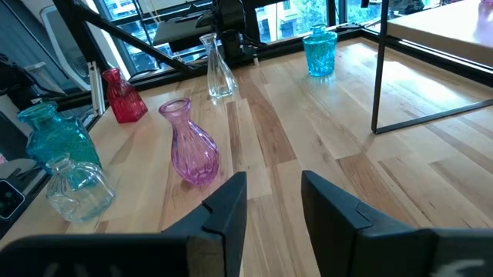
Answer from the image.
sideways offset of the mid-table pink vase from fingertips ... 8.3 cm left
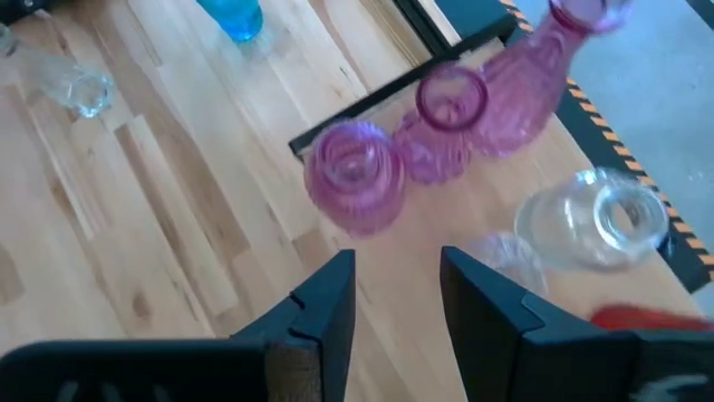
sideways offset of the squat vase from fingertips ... 11.6 cm right
